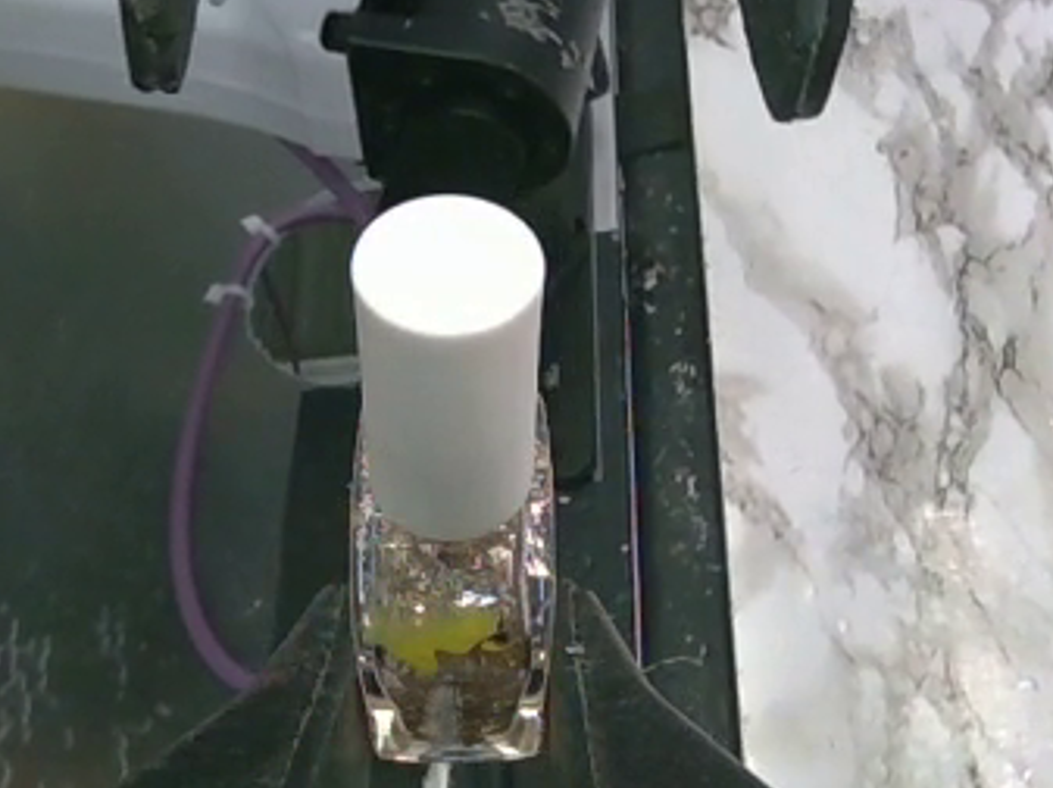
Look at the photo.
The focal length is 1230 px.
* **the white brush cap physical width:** 14 millimetres.
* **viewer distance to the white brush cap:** 97 millimetres.
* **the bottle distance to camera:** 110 millimetres.
